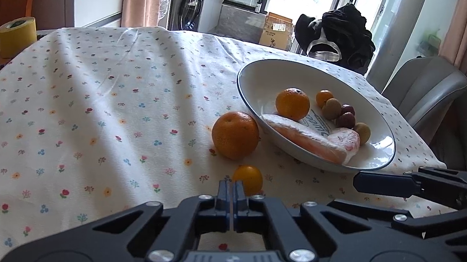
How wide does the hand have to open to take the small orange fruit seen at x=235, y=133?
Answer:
40 mm
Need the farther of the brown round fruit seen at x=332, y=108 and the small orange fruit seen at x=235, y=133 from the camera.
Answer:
the brown round fruit
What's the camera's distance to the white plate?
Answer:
297 mm
